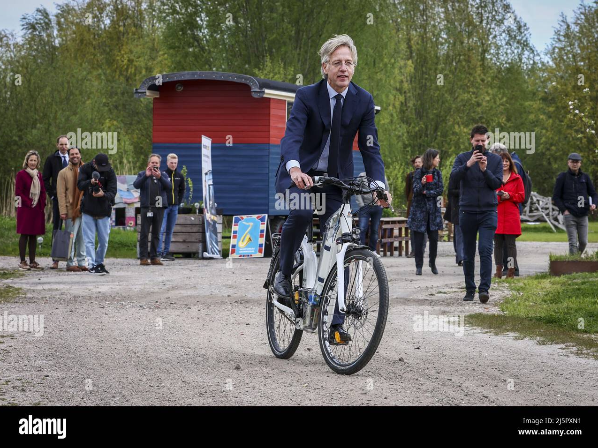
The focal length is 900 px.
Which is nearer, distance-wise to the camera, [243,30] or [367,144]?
[367,144]

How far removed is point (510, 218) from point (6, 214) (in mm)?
19855

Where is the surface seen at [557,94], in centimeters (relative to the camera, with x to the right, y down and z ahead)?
(1429, -717, 4970)

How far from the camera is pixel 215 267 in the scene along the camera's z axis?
16830mm

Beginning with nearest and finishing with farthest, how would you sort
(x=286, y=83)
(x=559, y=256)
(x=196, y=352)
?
(x=196, y=352) < (x=559, y=256) < (x=286, y=83)

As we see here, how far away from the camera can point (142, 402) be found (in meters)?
5.31

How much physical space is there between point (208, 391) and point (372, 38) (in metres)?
34.6

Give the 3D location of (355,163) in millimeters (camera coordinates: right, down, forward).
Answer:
(1567, -1691, 25029)

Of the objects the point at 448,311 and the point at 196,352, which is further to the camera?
the point at 448,311

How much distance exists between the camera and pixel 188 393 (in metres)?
5.61

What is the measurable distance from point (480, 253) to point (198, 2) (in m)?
26.8

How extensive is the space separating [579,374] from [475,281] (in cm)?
741

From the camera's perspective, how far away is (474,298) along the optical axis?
458 inches

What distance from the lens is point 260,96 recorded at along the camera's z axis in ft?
68.2

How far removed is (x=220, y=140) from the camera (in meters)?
22.0

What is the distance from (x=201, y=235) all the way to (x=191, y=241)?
256mm

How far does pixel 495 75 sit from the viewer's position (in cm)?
5817

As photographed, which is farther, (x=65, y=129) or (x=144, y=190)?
(x=65, y=129)

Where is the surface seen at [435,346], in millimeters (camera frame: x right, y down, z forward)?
(1174, 1055, 7729)

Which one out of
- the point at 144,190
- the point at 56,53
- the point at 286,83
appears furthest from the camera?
the point at 56,53

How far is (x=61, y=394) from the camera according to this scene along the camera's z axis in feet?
18.2

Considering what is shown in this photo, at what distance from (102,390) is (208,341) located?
2327mm

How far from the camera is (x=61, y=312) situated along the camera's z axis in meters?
9.96
